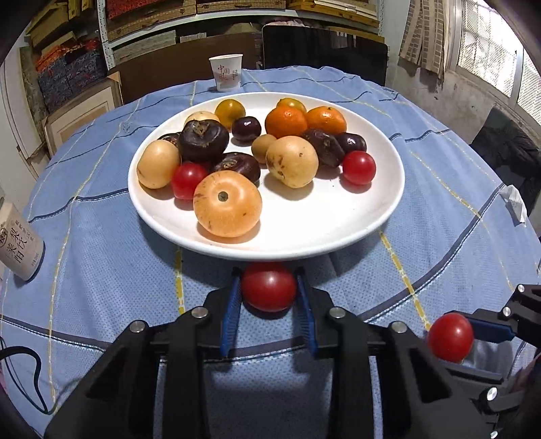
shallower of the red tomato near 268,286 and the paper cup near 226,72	the red tomato
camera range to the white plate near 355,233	106 mm
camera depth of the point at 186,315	75 mm
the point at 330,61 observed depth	1000 mm
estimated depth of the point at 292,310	118 mm
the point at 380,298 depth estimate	117 mm
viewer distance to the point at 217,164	157 mm
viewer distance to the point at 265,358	99 mm
